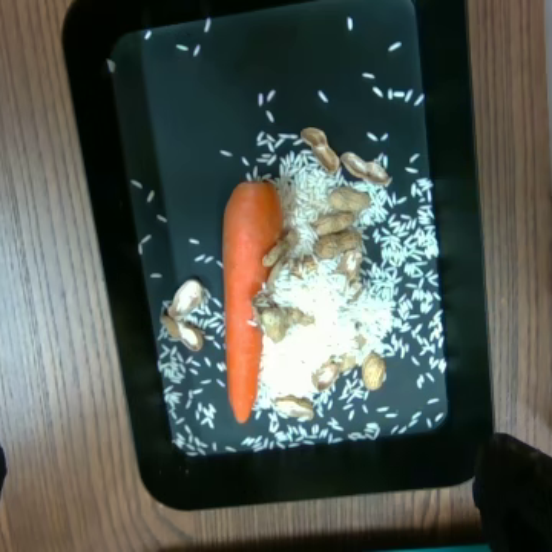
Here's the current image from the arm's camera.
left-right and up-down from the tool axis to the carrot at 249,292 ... 0.5 centimetres to the right, then 5.0 centimetres down
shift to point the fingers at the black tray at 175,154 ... 3.6 centimetres to the left, then 1.2 centimetres up
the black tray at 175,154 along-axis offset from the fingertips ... 20.8 centimetres
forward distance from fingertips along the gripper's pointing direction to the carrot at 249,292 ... 16.1 centimetres
